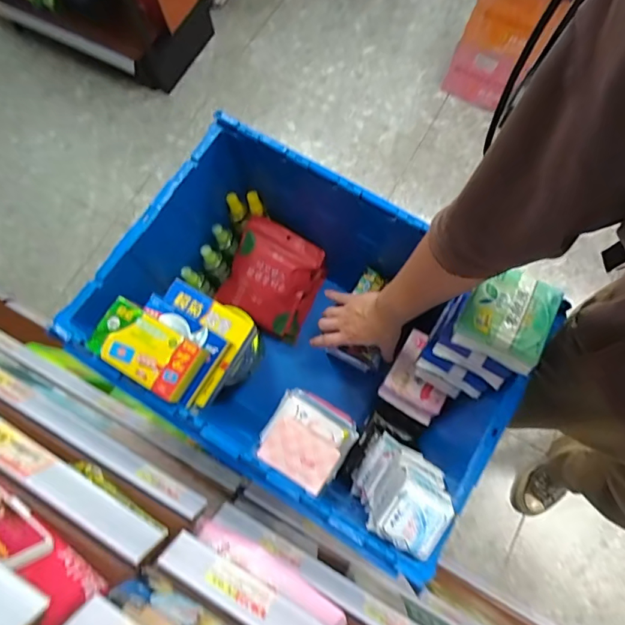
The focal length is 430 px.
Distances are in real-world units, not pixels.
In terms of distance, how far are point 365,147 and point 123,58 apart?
953 mm

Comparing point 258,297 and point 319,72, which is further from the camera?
point 319,72

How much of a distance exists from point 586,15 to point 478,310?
0.338m

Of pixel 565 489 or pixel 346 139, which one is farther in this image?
pixel 346 139

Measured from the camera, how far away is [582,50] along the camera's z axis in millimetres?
260

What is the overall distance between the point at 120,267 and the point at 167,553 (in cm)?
41.8

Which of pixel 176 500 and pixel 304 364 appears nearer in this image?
pixel 176 500

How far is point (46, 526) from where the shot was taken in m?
0.360

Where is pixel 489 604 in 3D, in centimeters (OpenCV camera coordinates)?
(45.1, 74.7, 110.6)

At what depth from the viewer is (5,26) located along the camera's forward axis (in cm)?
175.5

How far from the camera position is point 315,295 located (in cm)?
94.7

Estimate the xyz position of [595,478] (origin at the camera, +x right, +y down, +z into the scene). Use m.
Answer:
(0.574, 0.337, 0.880)

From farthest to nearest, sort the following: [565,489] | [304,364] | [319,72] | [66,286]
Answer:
[319,72] → [66,286] → [565,489] → [304,364]

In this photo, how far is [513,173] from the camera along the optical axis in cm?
33.7

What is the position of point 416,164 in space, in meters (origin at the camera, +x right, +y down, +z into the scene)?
(0.400, -0.568, 1.664)

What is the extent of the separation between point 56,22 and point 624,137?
1.998 metres

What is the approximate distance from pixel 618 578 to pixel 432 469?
1.162 m

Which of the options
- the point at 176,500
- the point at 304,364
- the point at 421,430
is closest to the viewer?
the point at 176,500

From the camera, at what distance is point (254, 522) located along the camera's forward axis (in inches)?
23.83

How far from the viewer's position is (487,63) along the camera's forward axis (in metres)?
1.526

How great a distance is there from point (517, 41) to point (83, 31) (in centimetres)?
150.0

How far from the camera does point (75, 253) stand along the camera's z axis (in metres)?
1.635

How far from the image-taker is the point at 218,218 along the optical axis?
2.697ft
